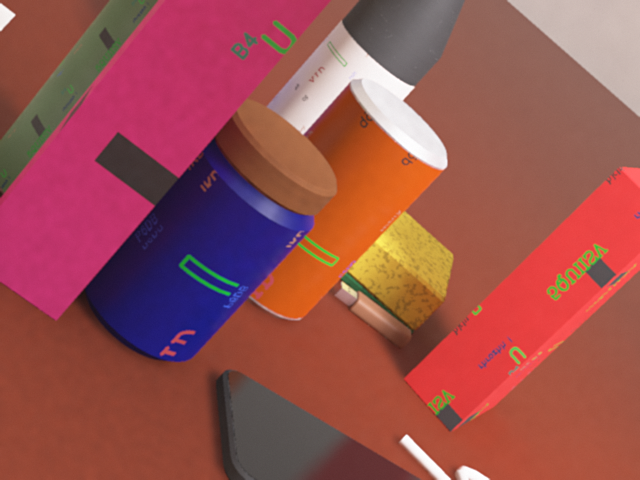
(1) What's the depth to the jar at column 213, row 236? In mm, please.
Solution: Roughly 491 millimetres.
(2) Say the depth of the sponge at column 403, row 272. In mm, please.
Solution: Roughly 746 millimetres.
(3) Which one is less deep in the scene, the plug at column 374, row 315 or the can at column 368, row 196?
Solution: The can.
